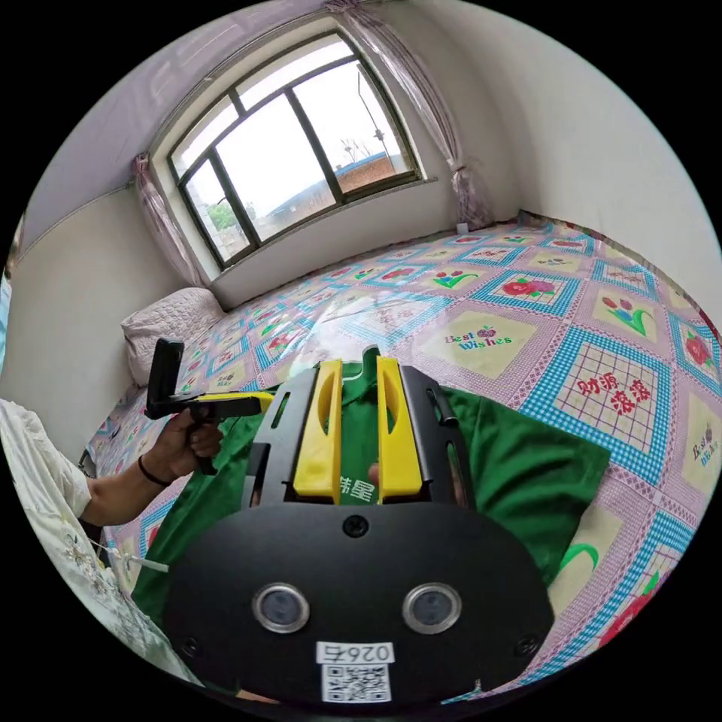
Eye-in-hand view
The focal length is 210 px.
Taking depth into account, what's the distance between pixel (510, 483) and pixel (544, 334)? Give it in inches. Round it.
Answer: 13 in.
what's the real distance pixel (340, 324) to pixel (444, 292)
Give it in inches. Round it.
Answer: 14 in.
Tell me the distance from the viewpoint to pixel (510, 483). Give it in inches. Round it.
Answer: 8 in.
What's the depth to pixel (340, 324)? Give it in inches. Round it.
Answer: 28 in.
Let me check the distance from pixel (486, 384) to pixel (452, 213). Give it in inches. Round it.
Answer: 62 in.
Ranking pixel (544, 334) and pixel (365, 547) by distance from the camera, which comes out farther?
Answer: Pixel (544, 334).
distance from camera to pixel (452, 213)? Give it in inches. Round it.
Answer: 50 in.
Checking: how far is pixel (444, 292) from my camera right now? Give it in inches. Round it.
Answer: 25 in.
